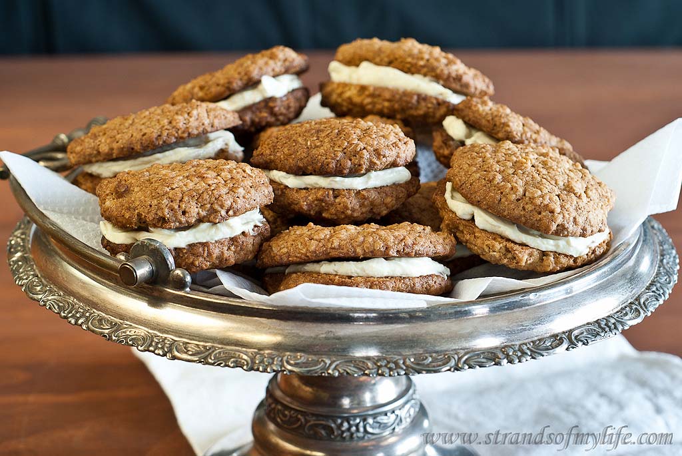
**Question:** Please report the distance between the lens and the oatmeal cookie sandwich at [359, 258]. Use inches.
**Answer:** 18.6

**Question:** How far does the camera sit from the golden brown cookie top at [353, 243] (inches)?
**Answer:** 18.2

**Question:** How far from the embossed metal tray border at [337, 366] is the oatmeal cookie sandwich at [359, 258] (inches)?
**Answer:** 2.3

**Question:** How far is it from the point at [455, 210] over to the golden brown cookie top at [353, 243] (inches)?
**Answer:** 2.2

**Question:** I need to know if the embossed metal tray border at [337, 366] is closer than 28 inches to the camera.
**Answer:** yes

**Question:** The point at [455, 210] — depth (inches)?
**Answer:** 19.6

